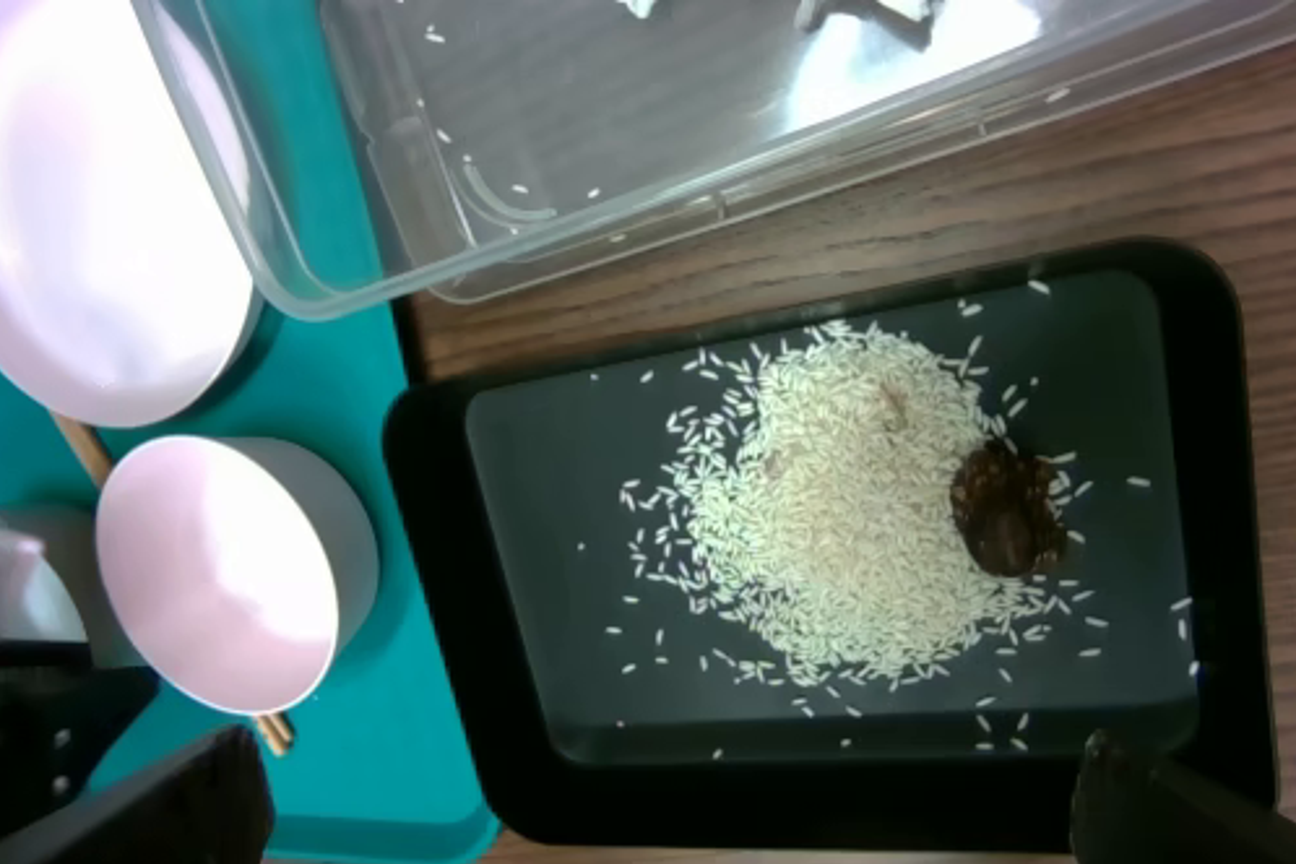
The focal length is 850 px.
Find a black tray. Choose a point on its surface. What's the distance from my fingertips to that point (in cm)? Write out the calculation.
Where the fingertips would meet: at (664, 775), depth ≈ 9.5 cm
Black tray: at (532, 438), depth ≈ 33.1 cm
Forward = object depth - fingertip depth = 33.1 - 9.5 = 23.6 cm
Right of the fingertips ≈ -5.2 cm
Down from the fingertips ≈ -4.5 cm
Straight-line distance = sqrt(forward^2 + right^2 + down^2) = sqrt(23.6^2 + (-5.2)^2 + (-4.5)^2) = 24.6 cm
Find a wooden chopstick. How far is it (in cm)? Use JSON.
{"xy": [81, 438], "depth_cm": 39.8}
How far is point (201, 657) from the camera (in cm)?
36.9
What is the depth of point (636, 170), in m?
0.29
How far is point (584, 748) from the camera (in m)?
0.36
